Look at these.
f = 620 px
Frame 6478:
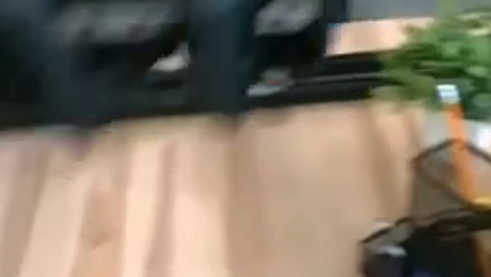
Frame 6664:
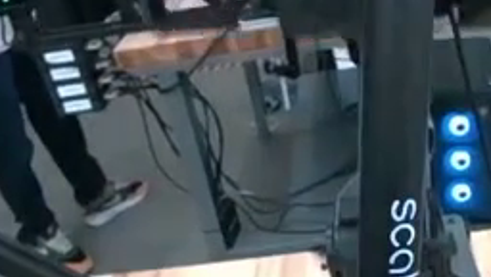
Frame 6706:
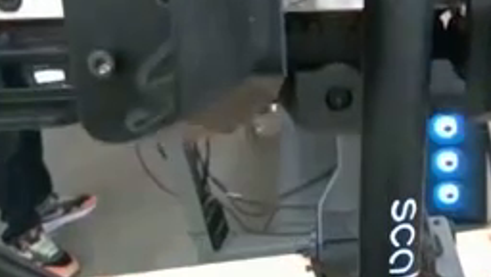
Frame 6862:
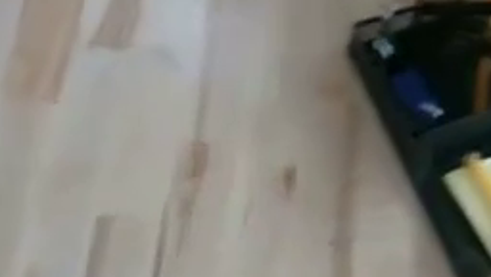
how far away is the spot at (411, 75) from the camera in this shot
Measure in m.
0.459 meters
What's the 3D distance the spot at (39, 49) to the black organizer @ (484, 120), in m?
0.328 meters
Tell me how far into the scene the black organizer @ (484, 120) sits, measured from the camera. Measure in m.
0.420 meters
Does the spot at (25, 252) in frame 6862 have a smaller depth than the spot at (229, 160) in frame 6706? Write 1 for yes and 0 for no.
1
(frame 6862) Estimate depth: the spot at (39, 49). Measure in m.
0.498 meters
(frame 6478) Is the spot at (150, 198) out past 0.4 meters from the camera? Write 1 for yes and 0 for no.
1
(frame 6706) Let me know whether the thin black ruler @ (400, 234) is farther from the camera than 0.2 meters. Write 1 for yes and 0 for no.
0
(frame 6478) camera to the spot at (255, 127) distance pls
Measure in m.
0.707 meters
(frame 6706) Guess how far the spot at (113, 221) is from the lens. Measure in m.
2.491 meters
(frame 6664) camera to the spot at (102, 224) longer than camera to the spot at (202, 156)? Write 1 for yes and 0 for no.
1
